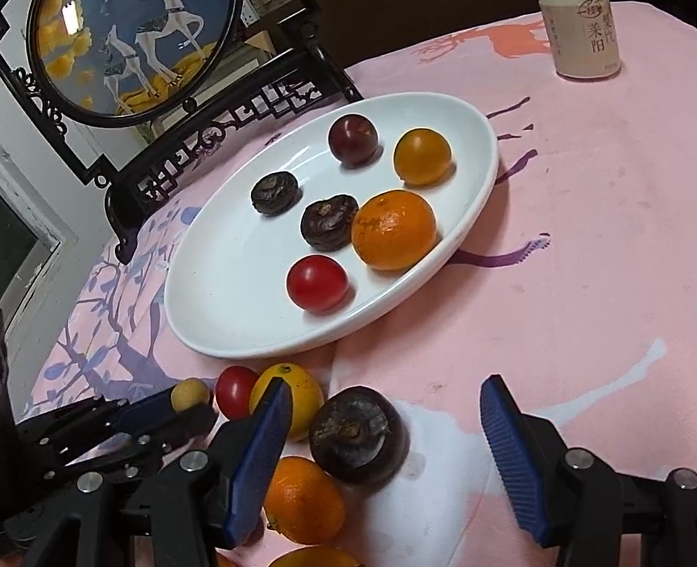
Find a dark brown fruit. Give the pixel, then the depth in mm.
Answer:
(360, 433), 148 mm

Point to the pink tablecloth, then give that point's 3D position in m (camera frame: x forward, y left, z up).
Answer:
(678, 252), at (0.134, -0.155, 0.015)

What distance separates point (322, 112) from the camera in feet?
1.506

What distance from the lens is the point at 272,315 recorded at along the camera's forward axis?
0.241 metres

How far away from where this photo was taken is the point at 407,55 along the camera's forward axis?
1.555ft

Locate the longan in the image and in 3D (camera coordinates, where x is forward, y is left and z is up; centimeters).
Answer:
(189, 395), at (21.2, 9.6, -6.6)

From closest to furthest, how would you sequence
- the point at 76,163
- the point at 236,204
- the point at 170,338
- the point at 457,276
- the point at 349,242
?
the point at 457,276, the point at 349,242, the point at 170,338, the point at 236,204, the point at 76,163

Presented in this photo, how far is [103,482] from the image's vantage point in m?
0.067

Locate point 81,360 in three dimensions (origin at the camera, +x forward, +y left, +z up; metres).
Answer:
(0.380, 0.325, -0.090)

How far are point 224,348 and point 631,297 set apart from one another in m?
0.208

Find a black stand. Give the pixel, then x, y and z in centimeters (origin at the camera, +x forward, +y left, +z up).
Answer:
[134, 9], at (33.8, 27.9, 33.6)

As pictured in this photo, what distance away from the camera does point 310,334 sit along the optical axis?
170 mm

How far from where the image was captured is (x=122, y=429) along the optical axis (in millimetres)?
198

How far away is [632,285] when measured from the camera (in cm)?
14.1

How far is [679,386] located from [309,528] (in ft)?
0.503

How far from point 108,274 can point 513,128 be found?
54.5cm

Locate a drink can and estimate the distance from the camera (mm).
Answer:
[579, 28], 223 mm

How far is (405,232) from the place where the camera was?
18.8 cm

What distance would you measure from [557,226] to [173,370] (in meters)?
0.274

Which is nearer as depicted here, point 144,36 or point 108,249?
point 144,36

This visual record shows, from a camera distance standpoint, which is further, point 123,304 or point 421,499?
point 123,304

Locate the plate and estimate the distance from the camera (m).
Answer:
(458, 227), 0.170 m

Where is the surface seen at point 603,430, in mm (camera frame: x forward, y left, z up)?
(114, -94, -56)
